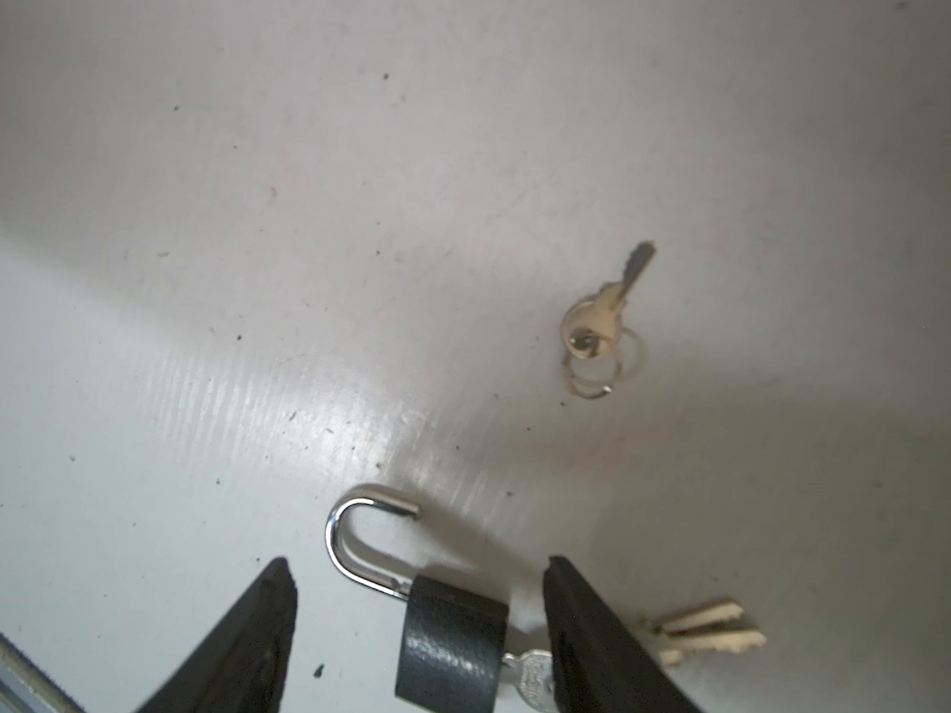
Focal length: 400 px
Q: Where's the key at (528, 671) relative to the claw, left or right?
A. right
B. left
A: A. right
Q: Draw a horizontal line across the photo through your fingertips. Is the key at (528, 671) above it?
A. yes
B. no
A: B. no
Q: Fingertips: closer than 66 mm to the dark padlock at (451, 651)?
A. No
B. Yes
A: B. Yes
